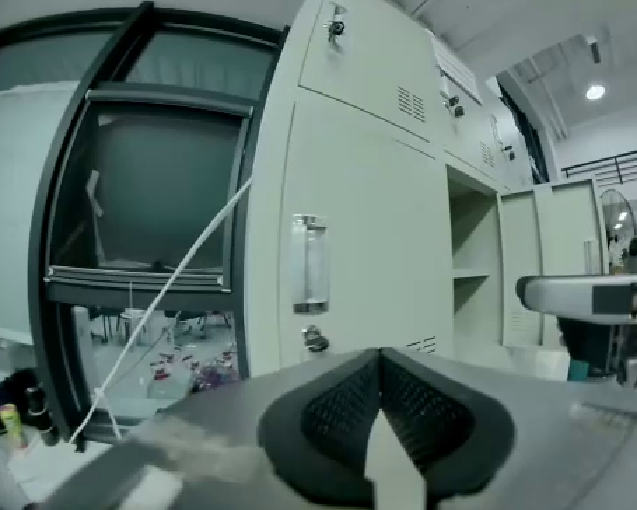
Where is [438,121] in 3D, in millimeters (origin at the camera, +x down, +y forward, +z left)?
(-277, 334, -234)

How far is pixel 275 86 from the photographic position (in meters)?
0.23

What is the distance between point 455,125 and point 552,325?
0.55m

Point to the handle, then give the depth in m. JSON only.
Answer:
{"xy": [311, 262], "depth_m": 0.239}

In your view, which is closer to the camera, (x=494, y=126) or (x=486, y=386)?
(x=486, y=386)

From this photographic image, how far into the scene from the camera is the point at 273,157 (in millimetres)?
228

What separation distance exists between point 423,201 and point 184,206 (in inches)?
37.28

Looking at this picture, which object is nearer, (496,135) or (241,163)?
(496,135)

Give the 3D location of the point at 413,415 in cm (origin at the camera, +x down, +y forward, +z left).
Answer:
(7.2, 7.5, -3.7)

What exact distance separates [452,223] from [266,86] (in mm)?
1095

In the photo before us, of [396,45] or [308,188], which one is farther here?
[396,45]

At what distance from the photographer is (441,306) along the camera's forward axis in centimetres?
31.0

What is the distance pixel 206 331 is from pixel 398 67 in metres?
1.16

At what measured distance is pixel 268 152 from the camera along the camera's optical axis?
226mm

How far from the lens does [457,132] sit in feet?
1.17

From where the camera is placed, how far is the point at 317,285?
24.0cm

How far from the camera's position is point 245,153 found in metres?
0.87

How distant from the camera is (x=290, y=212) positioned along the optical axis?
0.766 feet
